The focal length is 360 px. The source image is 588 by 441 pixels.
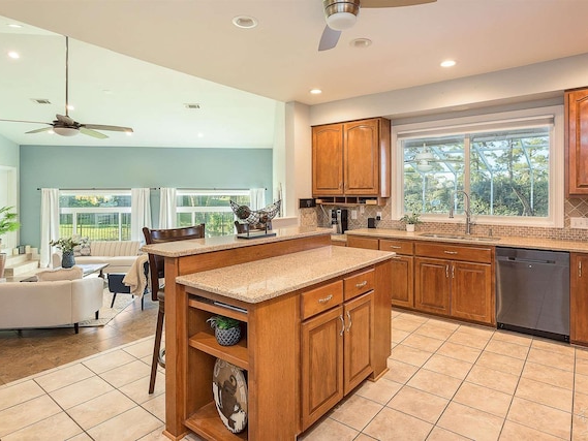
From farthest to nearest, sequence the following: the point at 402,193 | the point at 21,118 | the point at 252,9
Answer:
1. the point at 21,118
2. the point at 402,193
3. the point at 252,9

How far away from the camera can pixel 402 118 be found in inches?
179

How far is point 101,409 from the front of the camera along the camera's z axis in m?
2.34

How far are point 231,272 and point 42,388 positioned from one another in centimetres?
178

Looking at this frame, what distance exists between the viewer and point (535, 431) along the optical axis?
201 centimetres

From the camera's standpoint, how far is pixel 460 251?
3.63m

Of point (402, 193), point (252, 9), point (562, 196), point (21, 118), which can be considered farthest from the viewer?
point (21, 118)

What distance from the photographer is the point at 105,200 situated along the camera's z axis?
884cm

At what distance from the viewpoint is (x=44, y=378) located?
110 inches

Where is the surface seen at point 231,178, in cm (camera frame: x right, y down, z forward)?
(-154, -105, 900)

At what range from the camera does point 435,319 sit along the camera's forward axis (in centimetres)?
389

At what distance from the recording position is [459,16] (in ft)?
8.10

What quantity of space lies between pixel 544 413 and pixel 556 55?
2.96 m

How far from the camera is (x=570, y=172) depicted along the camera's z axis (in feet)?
10.6

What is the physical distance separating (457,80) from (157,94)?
4756 millimetres

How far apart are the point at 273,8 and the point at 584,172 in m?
3.02

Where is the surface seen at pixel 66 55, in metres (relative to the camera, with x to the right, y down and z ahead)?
(-3.11, -2.26, 5.02)

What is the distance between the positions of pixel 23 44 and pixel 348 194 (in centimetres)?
477

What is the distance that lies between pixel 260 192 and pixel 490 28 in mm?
6726

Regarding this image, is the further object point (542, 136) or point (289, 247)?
point (542, 136)

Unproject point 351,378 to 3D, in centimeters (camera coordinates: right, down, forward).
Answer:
(37, 101, 229)

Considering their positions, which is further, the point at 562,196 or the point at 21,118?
the point at 21,118

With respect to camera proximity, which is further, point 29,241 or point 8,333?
point 29,241
